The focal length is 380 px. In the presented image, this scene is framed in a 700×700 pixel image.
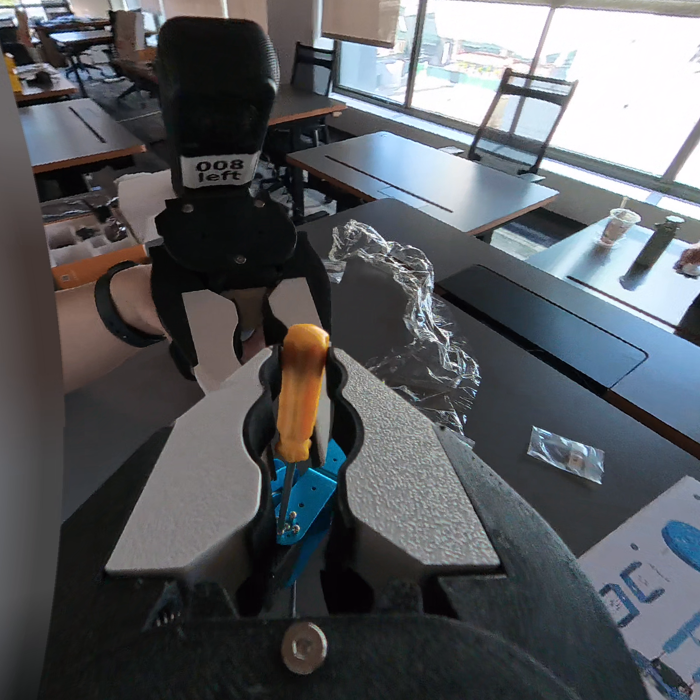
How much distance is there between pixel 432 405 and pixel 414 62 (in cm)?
457.8

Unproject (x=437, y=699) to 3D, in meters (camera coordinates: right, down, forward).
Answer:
(0.010, 0.042, 0.043)

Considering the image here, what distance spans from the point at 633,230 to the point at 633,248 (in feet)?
0.57

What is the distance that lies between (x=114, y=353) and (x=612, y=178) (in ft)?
12.26

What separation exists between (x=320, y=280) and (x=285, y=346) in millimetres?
86

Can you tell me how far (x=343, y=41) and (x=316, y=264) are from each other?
16.863 ft

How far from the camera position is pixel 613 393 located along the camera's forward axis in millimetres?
452

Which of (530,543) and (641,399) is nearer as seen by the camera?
(530,543)

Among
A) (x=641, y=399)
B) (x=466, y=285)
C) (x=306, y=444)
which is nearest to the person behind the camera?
(x=306, y=444)

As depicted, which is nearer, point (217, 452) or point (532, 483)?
point (217, 452)

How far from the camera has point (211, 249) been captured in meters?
0.20

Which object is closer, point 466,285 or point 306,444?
point 306,444

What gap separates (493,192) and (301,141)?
1462mm

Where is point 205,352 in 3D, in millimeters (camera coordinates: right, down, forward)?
(-71, 2, 177)

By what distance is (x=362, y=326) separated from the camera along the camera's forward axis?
1.661 ft

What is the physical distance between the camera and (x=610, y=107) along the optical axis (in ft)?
10.08

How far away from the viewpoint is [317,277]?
0.707 ft

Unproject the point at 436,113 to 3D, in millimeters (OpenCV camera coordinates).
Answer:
(798, -2302, 4082)

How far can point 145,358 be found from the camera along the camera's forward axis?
43.6 cm

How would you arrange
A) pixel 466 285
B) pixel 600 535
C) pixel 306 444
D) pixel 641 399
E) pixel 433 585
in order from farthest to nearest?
1. pixel 466 285
2. pixel 641 399
3. pixel 600 535
4. pixel 306 444
5. pixel 433 585

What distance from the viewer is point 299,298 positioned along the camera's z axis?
20.7 centimetres

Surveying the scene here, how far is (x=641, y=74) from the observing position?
113.87 inches

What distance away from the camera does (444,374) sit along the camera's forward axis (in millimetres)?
445
